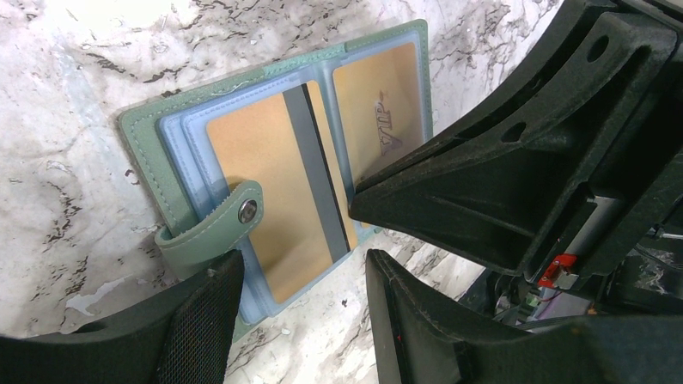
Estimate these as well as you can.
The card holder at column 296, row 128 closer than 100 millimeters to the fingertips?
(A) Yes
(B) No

A

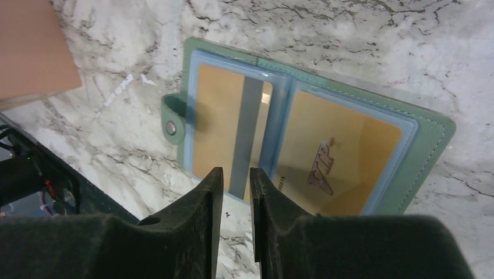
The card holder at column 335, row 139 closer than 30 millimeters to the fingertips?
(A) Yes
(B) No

B

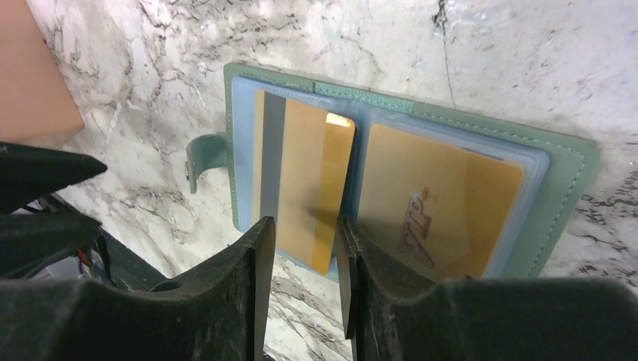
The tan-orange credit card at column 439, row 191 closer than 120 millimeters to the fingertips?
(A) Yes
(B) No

A

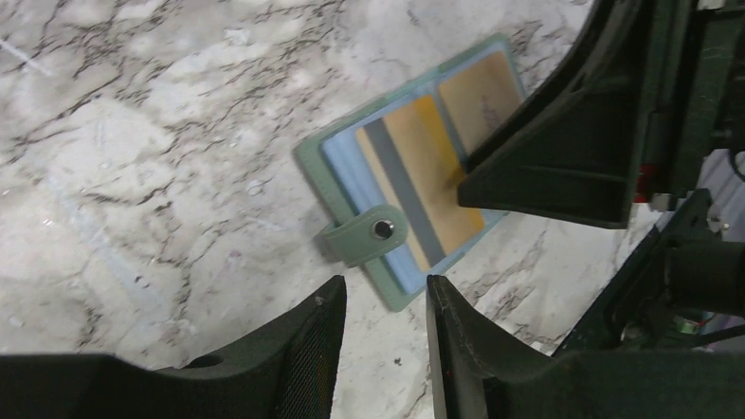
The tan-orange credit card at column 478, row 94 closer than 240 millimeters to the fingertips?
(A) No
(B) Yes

B

